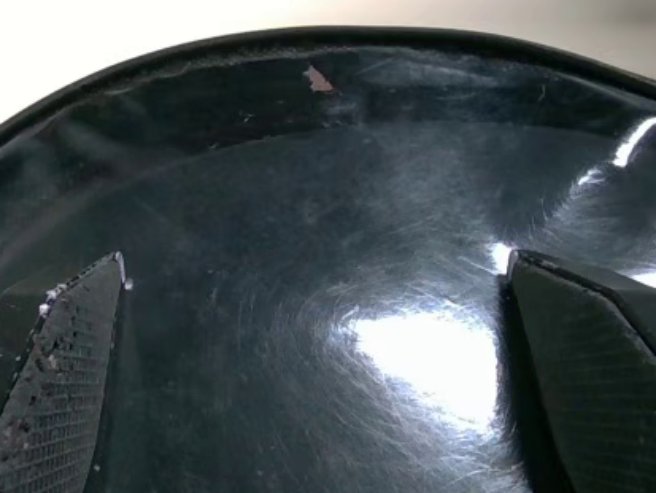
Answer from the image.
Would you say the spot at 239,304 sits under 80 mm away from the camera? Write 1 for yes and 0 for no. 0
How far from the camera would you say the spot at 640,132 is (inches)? The depth is 4.8 in.
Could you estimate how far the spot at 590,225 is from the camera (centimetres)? Depth: 11.7 cm.
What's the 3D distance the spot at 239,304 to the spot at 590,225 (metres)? Just about 0.064 m.
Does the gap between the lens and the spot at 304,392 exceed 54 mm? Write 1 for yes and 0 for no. 1
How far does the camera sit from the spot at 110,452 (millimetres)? Depth: 91 mm.
